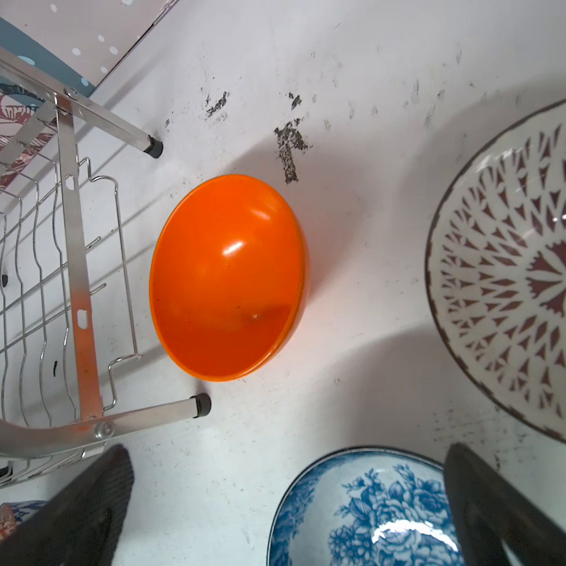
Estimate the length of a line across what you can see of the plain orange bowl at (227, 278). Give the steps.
Real span: about 11.1 cm
Edges: (213, 381), (242, 175)
Apparent span = sqrt((242 - 213)^2 + (381 - 175)^2) = 208 px
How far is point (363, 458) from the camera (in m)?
0.15
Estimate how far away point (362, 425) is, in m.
0.19
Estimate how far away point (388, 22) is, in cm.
21.5
